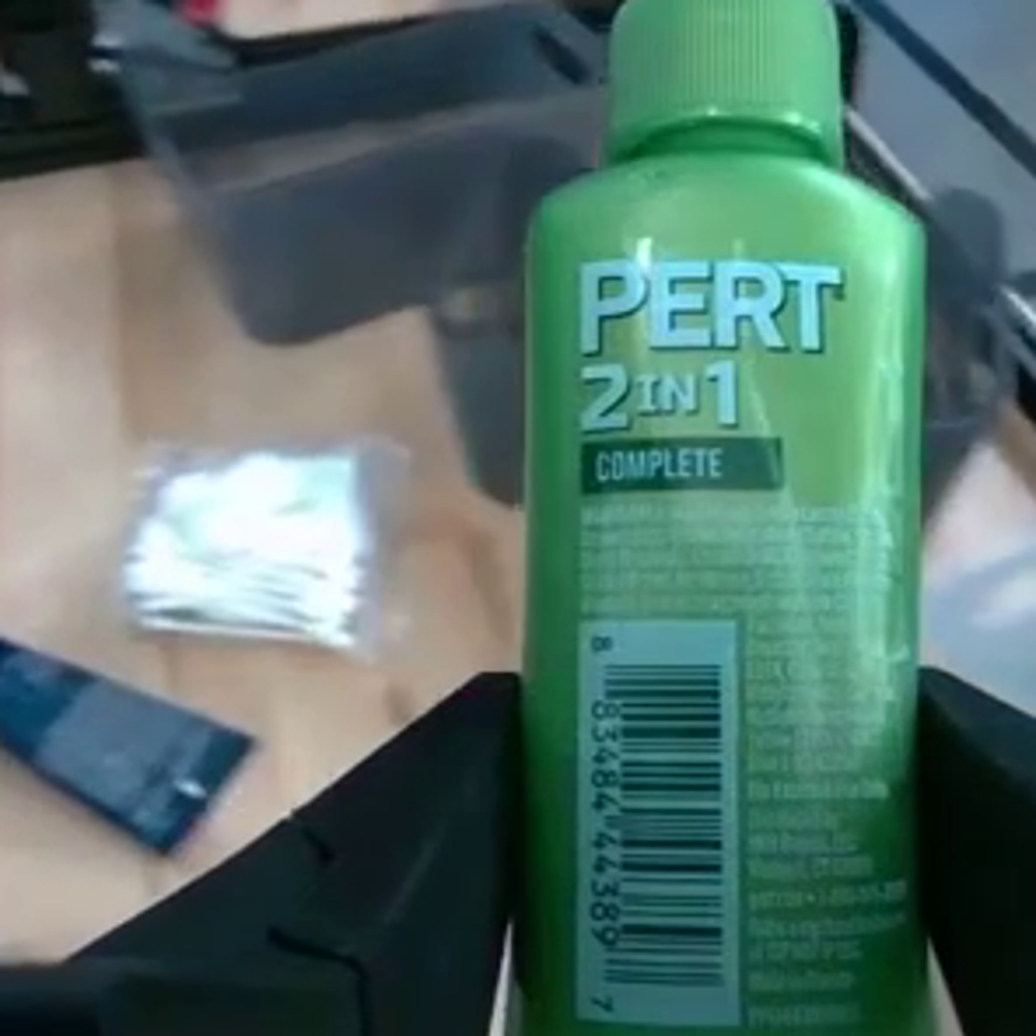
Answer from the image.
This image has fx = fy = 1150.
If a robot asked for the item further left, in the camera's view, chose wrongly, which did it take, the green bottle @ (722, 967) or the white packet @ (257, 544)?
the green bottle
If a sonar at the camera pinged, whose echo would come back last, the green bottle @ (722, 967) or the white packet @ (257, 544)?
the white packet
